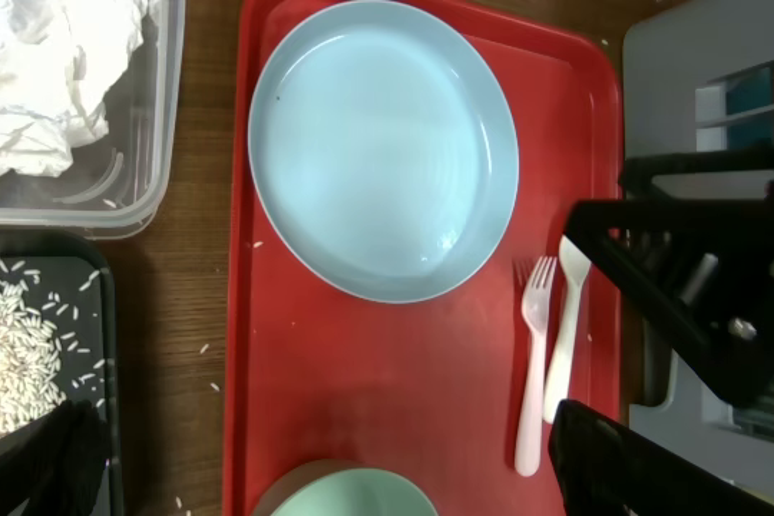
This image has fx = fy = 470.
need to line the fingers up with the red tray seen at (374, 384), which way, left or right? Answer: Right
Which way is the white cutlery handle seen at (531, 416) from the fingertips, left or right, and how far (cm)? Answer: 14.5 centimetres right
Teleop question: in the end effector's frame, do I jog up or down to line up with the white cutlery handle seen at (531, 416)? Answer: Down
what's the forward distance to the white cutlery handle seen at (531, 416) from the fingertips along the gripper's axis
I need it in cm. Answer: 17.8 centimetres
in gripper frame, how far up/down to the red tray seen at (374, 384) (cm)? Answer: 13.0 centimetres down
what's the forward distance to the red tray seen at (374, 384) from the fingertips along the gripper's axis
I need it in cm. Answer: 16.1 centimetres
